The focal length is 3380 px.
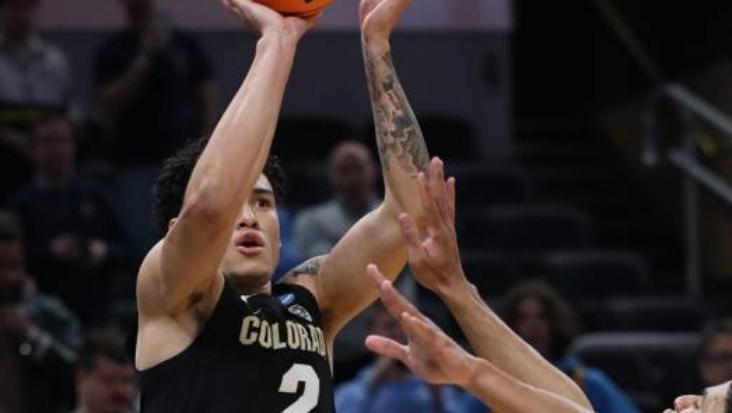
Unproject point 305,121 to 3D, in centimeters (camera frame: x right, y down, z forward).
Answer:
(-36, -51, 2016)

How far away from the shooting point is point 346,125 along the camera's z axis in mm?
20294

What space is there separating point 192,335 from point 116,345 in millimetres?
5867

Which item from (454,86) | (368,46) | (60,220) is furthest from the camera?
(454,86)

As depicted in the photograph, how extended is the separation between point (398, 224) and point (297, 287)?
27 centimetres

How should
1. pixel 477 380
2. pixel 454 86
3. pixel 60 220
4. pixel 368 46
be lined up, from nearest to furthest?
pixel 477 380
pixel 368 46
pixel 60 220
pixel 454 86

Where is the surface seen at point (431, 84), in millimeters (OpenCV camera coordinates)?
(436, -807, 22395)

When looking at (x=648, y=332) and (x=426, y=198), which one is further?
(x=648, y=332)

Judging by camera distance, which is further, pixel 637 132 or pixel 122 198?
pixel 637 132

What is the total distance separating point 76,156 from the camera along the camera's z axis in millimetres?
17547

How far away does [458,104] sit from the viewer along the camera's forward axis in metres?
22.5

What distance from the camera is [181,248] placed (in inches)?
262

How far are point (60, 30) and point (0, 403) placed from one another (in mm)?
7929

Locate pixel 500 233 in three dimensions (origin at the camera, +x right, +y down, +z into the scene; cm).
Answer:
(75, 15, 1891)

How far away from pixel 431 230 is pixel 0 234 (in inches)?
264

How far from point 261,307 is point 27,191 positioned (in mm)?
8476

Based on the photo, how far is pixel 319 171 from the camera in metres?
18.5

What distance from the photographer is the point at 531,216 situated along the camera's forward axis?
19.2 m

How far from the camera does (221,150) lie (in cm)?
673

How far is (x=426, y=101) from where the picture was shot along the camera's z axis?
22354 millimetres

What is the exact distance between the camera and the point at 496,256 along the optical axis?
1816 cm

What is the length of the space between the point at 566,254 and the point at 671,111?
15.7 feet
